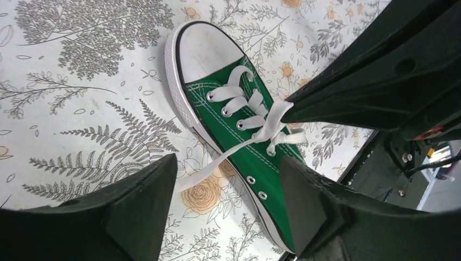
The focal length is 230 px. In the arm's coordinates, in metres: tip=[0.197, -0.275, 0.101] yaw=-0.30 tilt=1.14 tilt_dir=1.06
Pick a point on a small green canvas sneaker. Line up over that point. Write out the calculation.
Small green canvas sneaker: at (228, 108)
Where the gripper would land: (192, 170)
Error right in the image ≈ 0.016 m
Error up in the image ≈ 0.050 m
Image right, in the arm's axes = (cos(yaw), sin(yaw)) = (cos(-0.30), sin(-0.30)) = (0.955, -0.296)
Image up, in the arm's axes = (-sin(yaw), cos(yaw)) = (0.296, 0.955)
Move = error right * image right + error up * image up = 0.016 * (0.955, -0.296) + 0.050 * (0.296, 0.955) = (0.030, 0.043) m
Goal = tip + move = (0.197, -0.275) + (0.030, 0.043) = (0.227, -0.232) m
Distance to move = sqrt(0.030^2 + 0.043^2) = 0.052 m
Lined up before moving (within 0.02 m)? 0.052 >= 0.02, so no
